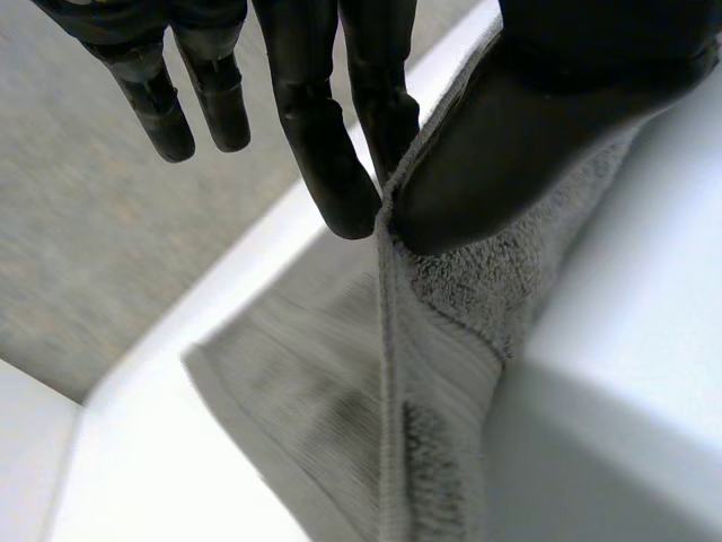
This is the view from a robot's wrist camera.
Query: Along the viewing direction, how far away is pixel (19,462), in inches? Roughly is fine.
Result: 18 in.
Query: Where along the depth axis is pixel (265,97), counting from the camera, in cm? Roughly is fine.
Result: 68 cm.
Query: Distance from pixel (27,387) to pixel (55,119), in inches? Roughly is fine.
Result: 14 in.
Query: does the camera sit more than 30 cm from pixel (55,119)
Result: Yes.
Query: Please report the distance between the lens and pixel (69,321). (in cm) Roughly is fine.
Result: 63 cm.
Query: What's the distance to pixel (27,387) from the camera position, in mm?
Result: 580 mm.
